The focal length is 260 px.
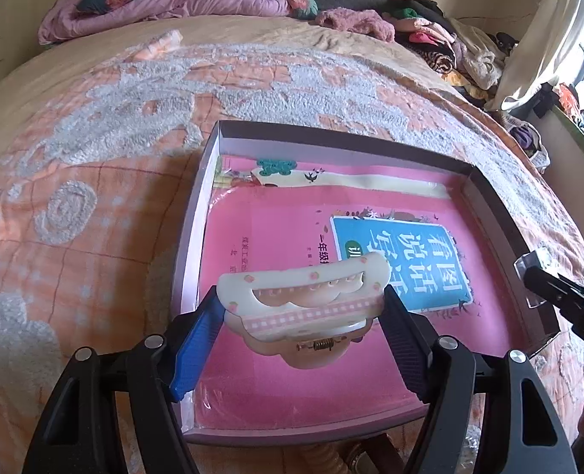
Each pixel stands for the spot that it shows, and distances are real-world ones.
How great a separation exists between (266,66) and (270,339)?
0.466m

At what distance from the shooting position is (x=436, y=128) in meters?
0.389

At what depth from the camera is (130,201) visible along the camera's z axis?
0.178 metres

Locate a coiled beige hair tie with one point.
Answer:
[334,468]

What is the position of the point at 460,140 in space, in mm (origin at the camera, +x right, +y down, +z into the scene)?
(311, -175, 388)

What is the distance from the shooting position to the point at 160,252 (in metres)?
0.162

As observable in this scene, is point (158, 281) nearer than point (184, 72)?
Yes

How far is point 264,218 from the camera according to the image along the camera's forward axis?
0.635 feet

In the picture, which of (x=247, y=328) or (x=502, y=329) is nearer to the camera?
(x=247, y=328)

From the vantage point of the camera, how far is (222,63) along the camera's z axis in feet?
1.273

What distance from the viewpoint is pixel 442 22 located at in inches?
39.68

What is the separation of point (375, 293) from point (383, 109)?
385mm

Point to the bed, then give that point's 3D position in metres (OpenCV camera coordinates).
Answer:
(86, 192), at (-0.178, -0.036, 0.173)

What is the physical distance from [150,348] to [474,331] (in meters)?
0.218

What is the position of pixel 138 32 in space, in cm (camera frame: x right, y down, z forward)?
(-57.5, -73.7, 60.9)

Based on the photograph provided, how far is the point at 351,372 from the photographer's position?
0.454 feet

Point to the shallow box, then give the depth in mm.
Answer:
[198,227], 161 mm

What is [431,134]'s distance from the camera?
1.211 feet

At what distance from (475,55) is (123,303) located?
185.6 centimetres

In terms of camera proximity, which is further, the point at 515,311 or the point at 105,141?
the point at 105,141
